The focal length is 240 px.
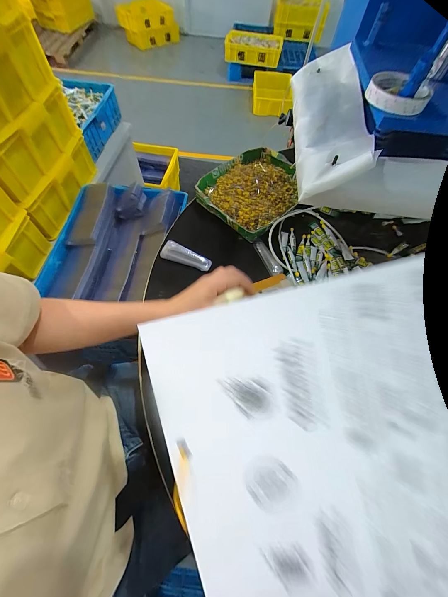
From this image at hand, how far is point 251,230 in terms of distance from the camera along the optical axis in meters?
0.539

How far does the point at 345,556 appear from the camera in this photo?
0.156 meters

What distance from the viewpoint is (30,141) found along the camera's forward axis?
0.619 meters

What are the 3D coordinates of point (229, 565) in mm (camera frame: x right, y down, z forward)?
(4, 168, 154)

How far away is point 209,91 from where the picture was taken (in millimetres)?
2223

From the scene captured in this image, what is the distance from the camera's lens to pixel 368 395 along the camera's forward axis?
0.523ft

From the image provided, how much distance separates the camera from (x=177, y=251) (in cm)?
51.5

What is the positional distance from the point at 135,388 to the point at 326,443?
0.399 metres

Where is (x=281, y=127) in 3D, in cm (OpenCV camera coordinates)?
(29.7, -88.4, 124.8)

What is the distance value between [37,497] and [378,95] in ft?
1.961

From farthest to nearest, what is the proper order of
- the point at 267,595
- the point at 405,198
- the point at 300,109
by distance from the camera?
the point at 300,109
the point at 405,198
the point at 267,595

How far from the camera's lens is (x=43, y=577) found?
0.554 feet

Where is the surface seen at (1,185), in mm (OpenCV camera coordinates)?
(-533, -273, 585)

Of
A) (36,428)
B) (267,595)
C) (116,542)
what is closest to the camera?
(267,595)

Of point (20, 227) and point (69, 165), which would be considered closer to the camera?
point (20, 227)

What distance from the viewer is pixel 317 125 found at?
467 millimetres

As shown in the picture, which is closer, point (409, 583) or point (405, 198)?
point (409, 583)

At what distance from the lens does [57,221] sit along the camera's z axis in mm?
767

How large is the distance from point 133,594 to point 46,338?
38.8cm

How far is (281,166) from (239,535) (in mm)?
756

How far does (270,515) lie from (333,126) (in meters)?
0.598

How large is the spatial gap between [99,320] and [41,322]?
0.070 metres

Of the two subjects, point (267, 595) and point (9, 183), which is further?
point (9, 183)
